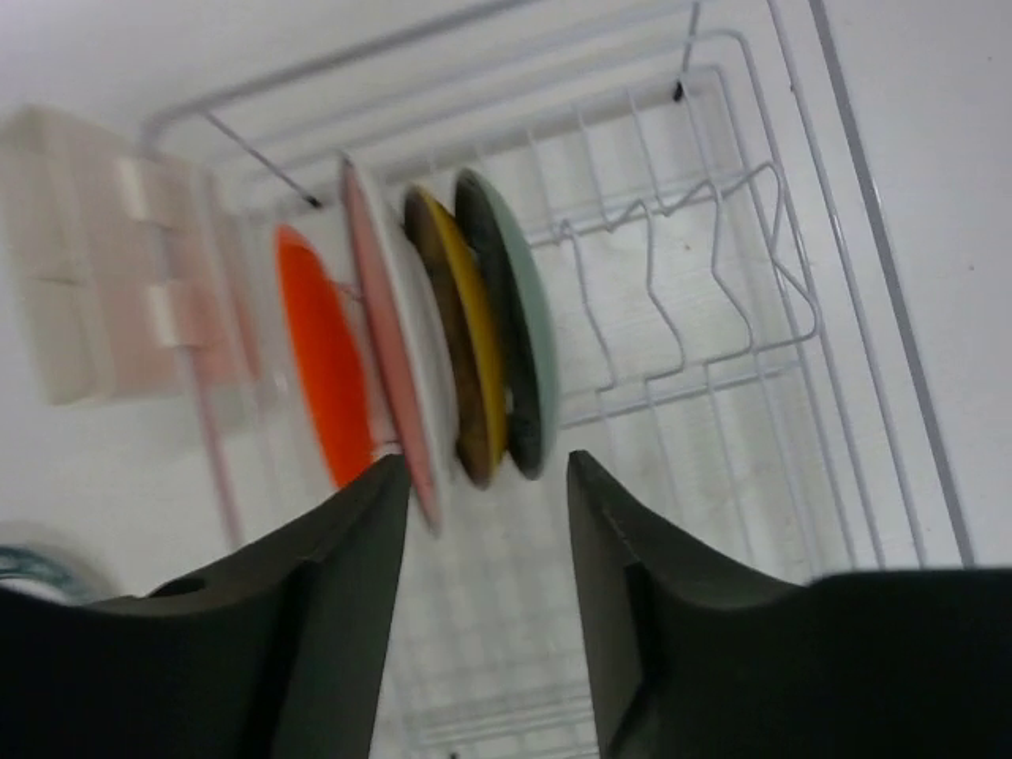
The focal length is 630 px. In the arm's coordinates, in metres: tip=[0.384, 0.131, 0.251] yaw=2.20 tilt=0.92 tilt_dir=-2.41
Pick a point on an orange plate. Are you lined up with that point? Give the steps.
Orange plate: pixel (332, 375)
Where the gripper would land, going straight down: (533, 440)
Error right in the picture: about -0.079 m
Error up in the picture: about 0.027 m
Picture right, in the arm's axes = (cos(yaw), sin(yaw)) = (cos(2.20), sin(2.20)) = (-0.589, 0.808)
Picture up, in the arm's axes = (-sin(yaw), cos(yaw)) = (-0.808, -0.589)
Move = error right * picture right + error up * picture up = -0.079 * (-0.589, 0.808) + 0.027 * (-0.808, -0.589) = (0.025, -0.080) m
Goal = tip + move = (0.384, 0.131) + (0.025, -0.080) = (0.409, 0.051) m
Distance to move = sqrt(0.025^2 + (-0.080)^2) = 0.084 m
Lined up (within 0.02 m)? 0.084 >= 0.02, so no
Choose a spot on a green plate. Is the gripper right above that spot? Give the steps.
Green plate: pixel (490, 228)
Where the gripper would land, going straight down: (533, 440)
Error right in the picture: about -0.014 m
Error up in the picture: about 0.083 m
Picture right, in the arm's axes = (cos(yaw), sin(yaw)) = (cos(2.20), sin(2.20)) = (-0.589, 0.808)
Picture up, in the arm's axes = (-sin(yaw), cos(yaw)) = (-0.808, -0.589)
Move = error right * picture right + error up * picture up = -0.014 * (-0.589, 0.808) + 0.083 * (-0.808, -0.589) = (-0.059, -0.060) m
Goal = tip + move = (0.384, 0.131) + (-0.059, -0.060) = (0.325, 0.071) m
Distance to move = sqrt((-0.059)^2 + (-0.060)^2) = 0.084 m
Lined up (within 0.02 m)? 0.084 >= 0.02, so no
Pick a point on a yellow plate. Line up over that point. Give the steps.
Yellow plate: pixel (465, 312)
Where the gripper would land, going straight down: (533, 440)
Error right in the picture: about -0.022 m
Error up in the picture: about 0.049 m
Picture right, in the arm's axes = (cos(yaw), sin(yaw)) = (cos(2.20), sin(2.20)) = (-0.589, 0.808)
Picture up, in the arm's axes = (-sin(yaw), cos(yaw)) = (-0.808, -0.589)
Move = error right * picture right + error up * picture up = -0.022 * (-0.589, 0.808) + 0.049 * (-0.808, -0.589) = (-0.027, -0.047) m
Goal = tip + move = (0.384, 0.131) + (-0.027, -0.047) = (0.357, 0.084) m
Distance to move = sqrt((-0.027)^2 + (-0.047)^2) = 0.054 m
Lined up before moving (within 0.02 m)? 0.054 >= 0.02, so no
